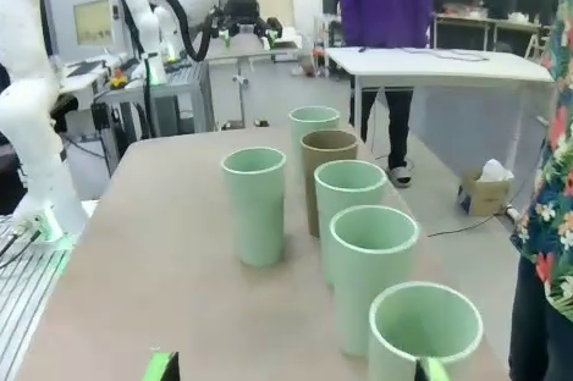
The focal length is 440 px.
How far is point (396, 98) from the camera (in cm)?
255.4
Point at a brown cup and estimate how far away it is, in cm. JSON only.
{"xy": [336, 142], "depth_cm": 66.5}
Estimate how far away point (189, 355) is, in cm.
51.3
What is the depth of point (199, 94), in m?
2.532
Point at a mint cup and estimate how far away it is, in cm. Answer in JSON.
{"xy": [255, 250], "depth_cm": 63.6}
